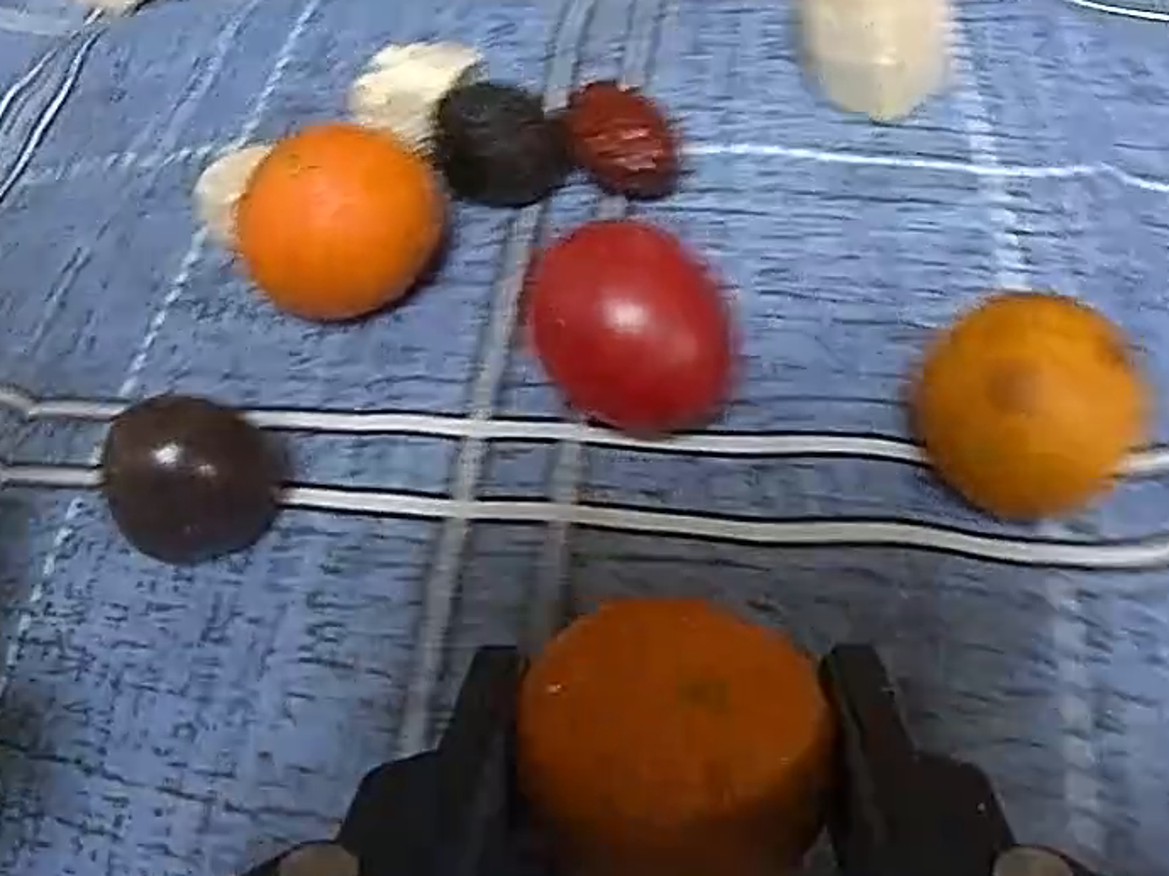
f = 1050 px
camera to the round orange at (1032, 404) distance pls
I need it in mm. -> ~117 mm
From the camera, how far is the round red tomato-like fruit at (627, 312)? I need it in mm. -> ~131 mm
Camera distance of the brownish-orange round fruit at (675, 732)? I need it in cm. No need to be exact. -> ~9 cm
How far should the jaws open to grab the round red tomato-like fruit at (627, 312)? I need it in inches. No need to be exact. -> ~1 in
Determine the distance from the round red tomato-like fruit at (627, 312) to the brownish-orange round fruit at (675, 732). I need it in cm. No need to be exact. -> ~6 cm
